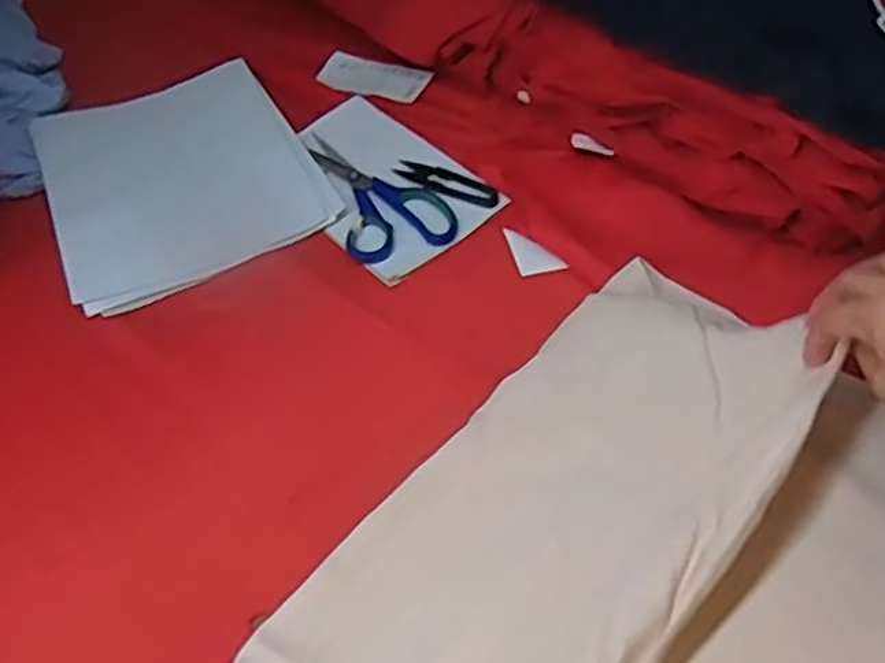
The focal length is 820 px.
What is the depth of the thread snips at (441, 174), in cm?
68.7
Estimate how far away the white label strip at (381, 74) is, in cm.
79.4
